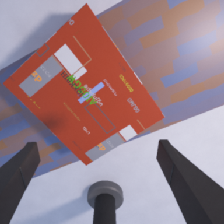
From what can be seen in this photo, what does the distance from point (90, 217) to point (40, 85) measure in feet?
1.307

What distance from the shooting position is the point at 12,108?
0.316 metres

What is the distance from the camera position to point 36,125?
0.332 meters

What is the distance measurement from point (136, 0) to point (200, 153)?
1.075 ft

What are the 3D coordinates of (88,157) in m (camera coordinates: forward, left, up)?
(0.282, 0.042, -0.081)

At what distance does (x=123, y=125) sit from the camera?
258 mm

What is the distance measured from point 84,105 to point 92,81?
0.039 metres

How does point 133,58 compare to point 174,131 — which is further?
point 174,131

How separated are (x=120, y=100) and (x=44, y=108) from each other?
11.8 cm

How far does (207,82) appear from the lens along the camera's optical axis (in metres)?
0.302

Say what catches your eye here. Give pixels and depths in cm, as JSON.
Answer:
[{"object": "box", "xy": [84, 89], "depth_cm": 23.4}]

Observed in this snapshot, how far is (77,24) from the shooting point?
0.660 feet

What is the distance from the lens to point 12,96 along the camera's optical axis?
1.006 ft

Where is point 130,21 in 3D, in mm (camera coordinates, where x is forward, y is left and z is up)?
(261, -29, 145)

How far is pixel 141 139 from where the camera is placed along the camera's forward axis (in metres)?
0.349

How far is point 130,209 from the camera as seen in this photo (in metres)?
0.434

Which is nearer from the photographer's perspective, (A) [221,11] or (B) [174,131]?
(A) [221,11]
